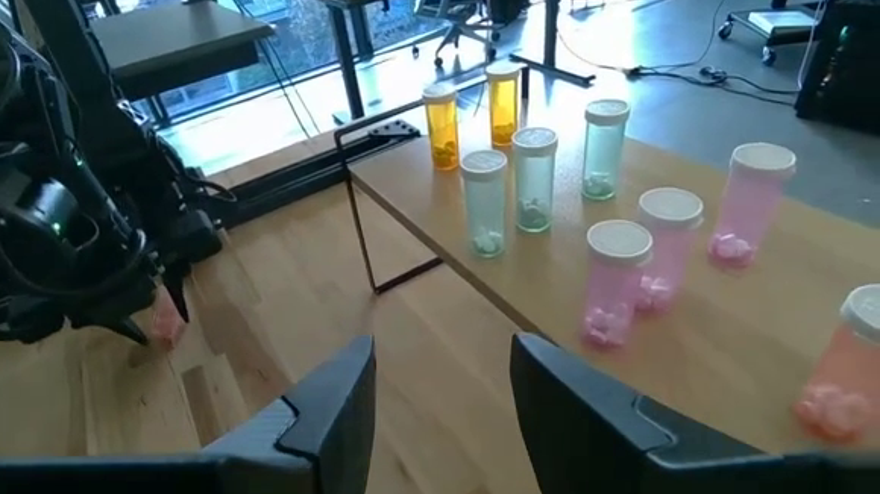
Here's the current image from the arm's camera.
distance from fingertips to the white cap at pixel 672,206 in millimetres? 158 mm
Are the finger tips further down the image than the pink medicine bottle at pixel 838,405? no
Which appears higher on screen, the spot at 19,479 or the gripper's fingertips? the gripper's fingertips
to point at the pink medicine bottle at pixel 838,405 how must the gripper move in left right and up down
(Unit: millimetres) 152 mm right, 57 mm down
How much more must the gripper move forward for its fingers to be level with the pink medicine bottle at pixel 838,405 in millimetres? 58 mm
